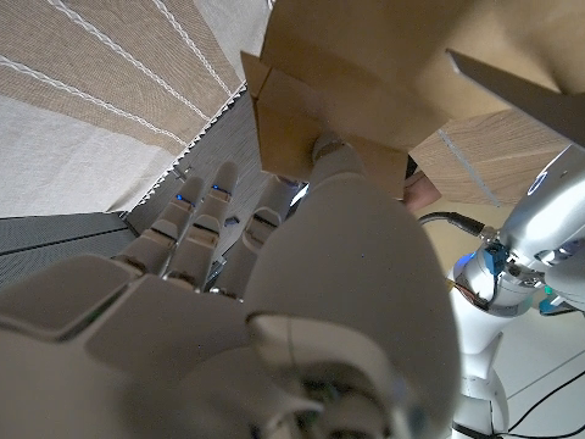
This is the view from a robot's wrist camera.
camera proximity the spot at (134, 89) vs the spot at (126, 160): spot at (134, 89)
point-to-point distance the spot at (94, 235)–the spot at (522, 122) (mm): 2060
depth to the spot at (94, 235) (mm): 1662
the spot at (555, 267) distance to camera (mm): 247
